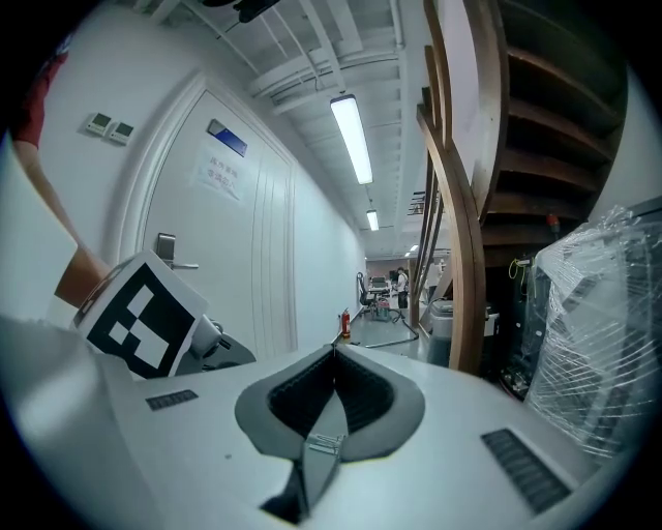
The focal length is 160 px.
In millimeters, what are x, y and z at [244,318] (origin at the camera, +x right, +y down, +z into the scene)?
(-587, 348, 932)

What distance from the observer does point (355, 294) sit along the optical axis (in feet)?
12.944

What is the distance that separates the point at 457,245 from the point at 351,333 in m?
2.649

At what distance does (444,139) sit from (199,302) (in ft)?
5.438

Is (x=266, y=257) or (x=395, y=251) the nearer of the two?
(x=266, y=257)

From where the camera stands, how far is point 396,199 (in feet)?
11.098

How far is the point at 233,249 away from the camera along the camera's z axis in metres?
0.890

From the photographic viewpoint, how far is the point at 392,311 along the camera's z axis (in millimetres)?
4054

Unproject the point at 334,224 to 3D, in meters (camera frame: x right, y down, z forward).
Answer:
(0.031, -0.745, 2.723)

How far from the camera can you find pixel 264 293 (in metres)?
1.129

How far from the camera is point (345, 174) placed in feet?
8.401

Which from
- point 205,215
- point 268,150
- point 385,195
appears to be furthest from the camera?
point 385,195

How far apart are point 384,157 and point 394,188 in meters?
0.972

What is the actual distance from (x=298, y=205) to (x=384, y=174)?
1.912 meters

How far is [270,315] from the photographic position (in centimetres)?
116.8

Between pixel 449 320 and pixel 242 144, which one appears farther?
pixel 449 320

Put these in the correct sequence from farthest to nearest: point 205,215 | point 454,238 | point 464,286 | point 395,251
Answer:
point 395,251 > point 454,238 > point 464,286 > point 205,215

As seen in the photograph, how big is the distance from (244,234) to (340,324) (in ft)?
7.645

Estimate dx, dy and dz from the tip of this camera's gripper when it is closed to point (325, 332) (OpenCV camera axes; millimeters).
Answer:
(-100, 897, 2014)

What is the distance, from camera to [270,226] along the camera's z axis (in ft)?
4.018

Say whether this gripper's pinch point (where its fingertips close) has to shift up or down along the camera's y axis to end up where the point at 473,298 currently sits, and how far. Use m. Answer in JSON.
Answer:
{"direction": "down", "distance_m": 0.165}

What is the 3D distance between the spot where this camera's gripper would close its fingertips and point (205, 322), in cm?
10.4

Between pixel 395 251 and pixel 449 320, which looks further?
pixel 395 251

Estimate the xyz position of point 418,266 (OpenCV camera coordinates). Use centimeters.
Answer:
(153.4, 1.0, 260.2)

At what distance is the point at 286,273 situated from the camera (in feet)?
4.564

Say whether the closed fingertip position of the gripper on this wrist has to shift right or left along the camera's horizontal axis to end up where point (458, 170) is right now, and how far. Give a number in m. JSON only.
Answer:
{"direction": "right", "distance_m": 0.967}

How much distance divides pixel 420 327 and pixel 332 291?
2.052 meters
